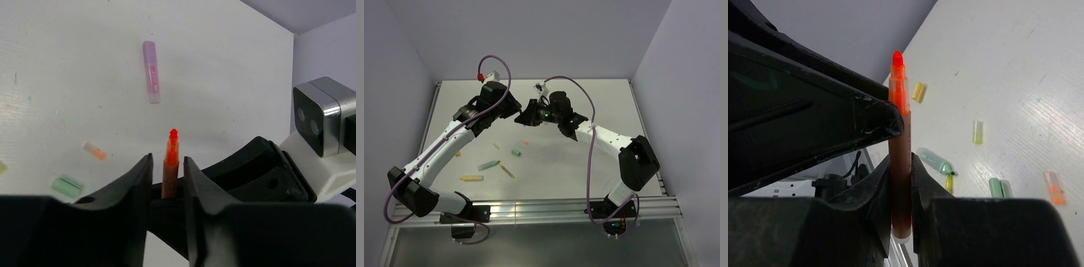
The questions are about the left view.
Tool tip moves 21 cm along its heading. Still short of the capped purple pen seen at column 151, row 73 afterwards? yes
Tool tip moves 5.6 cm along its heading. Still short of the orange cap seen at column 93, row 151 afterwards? yes
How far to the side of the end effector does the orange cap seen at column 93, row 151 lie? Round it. 14 cm to the left
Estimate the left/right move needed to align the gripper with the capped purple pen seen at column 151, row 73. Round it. 5 cm to the left
